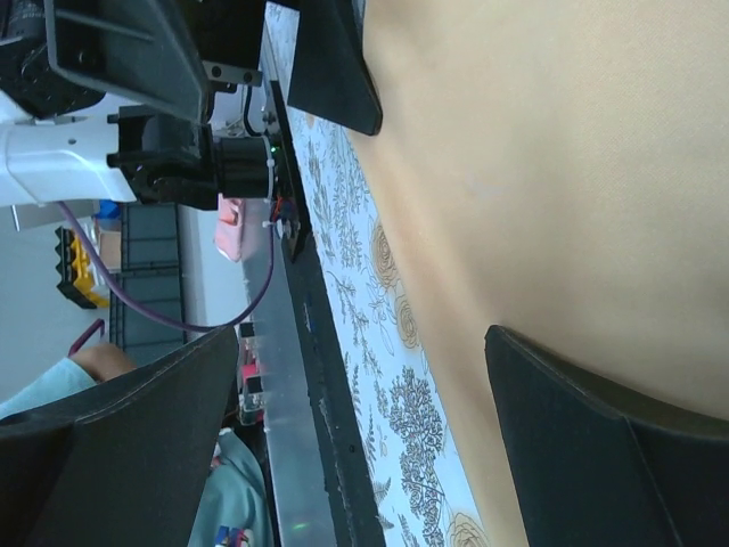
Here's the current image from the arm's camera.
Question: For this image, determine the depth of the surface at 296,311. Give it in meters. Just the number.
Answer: 0.460

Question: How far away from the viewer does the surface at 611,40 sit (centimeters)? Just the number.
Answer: 10.2

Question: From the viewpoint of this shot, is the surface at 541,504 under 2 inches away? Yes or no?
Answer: No.

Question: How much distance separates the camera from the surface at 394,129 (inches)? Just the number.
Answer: 8.2

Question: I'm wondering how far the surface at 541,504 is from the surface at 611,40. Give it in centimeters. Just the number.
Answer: 10.8

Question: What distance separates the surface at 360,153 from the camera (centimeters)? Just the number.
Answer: 24.5

